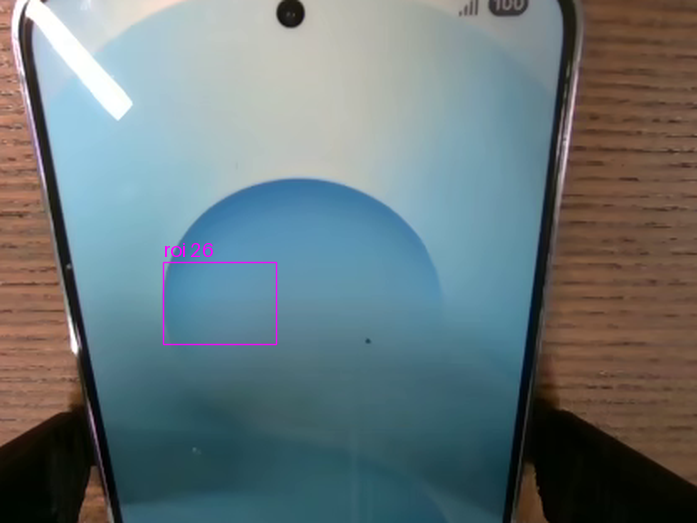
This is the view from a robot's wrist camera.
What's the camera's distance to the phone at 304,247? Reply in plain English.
About 77 mm.

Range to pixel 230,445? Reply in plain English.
I'd say 89 mm.

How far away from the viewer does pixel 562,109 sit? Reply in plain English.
I'd say 72 mm.

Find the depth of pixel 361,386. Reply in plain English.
Looks like 86 mm.

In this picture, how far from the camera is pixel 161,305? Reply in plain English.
About 79 mm from the camera.

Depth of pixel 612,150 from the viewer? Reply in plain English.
82 mm or so.

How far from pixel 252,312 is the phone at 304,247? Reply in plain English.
It's about 13 mm.

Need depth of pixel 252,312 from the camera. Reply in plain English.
80 mm, roughly.

